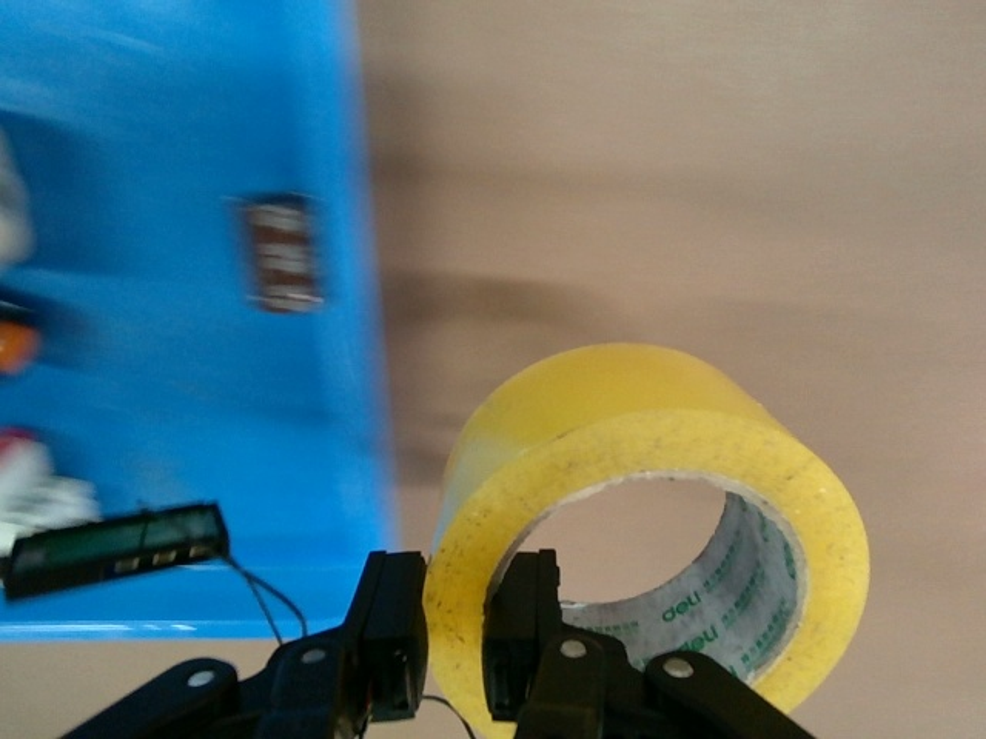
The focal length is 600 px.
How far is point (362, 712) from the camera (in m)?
0.10
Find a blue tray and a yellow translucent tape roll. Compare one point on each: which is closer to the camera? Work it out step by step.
Blue tray: at (148, 111), depth ≈ 22.5 cm
Yellow translucent tape roll: at (768, 601), depth ≈ 13.6 cm
Depths: 13.6 < 22.5
Closer: yellow translucent tape roll
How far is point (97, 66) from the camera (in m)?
0.22
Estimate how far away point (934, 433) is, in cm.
30.3
